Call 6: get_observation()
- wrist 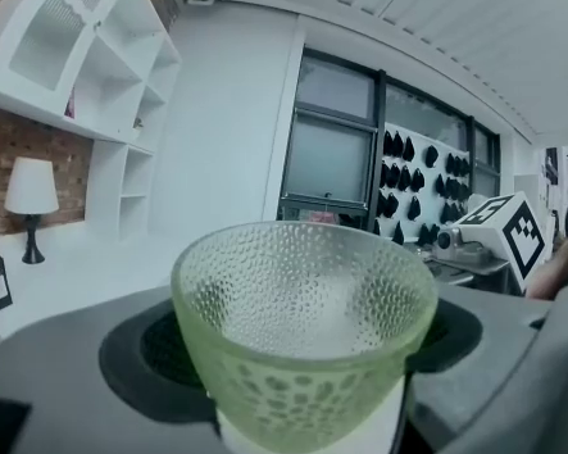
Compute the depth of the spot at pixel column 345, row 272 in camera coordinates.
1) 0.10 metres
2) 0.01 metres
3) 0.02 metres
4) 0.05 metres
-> 1) 0.10 metres
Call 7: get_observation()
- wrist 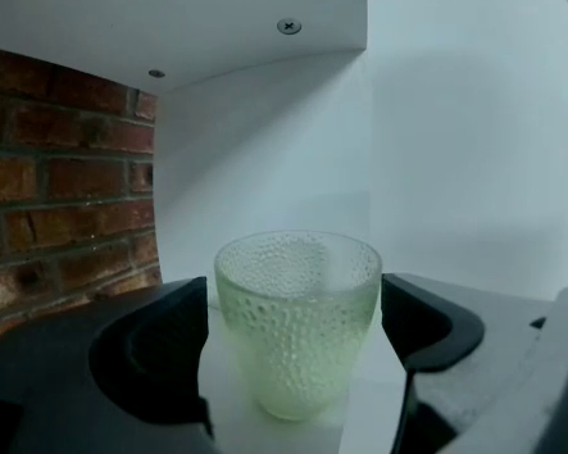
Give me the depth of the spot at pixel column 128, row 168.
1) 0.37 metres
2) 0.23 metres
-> 2) 0.23 metres
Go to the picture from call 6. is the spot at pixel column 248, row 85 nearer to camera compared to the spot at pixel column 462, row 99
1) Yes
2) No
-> 1) Yes
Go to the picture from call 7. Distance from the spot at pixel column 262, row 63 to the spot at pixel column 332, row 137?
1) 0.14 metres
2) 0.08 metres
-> 2) 0.08 metres
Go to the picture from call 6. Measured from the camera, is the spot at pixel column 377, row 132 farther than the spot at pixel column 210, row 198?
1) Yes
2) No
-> 1) Yes
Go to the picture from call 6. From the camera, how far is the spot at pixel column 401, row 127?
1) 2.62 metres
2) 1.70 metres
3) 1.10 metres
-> 2) 1.70 metres
